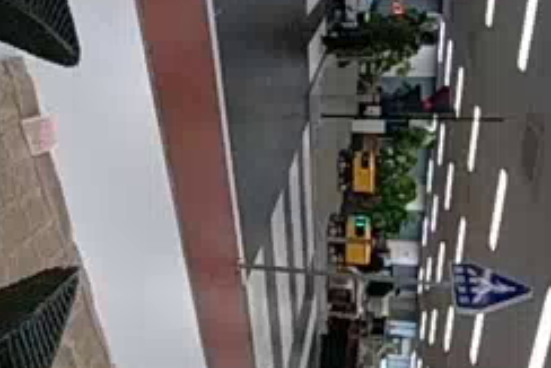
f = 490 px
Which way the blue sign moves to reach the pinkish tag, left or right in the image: left.
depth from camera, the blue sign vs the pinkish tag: farther
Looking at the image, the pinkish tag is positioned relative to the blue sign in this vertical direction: up.
